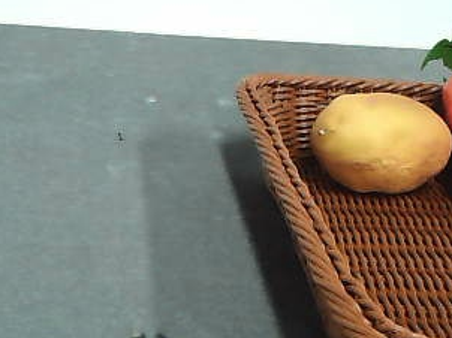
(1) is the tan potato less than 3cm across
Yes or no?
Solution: no
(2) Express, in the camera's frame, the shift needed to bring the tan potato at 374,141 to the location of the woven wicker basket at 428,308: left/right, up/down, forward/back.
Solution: 0.7cm right, 9.0cm down and 5.8cm back
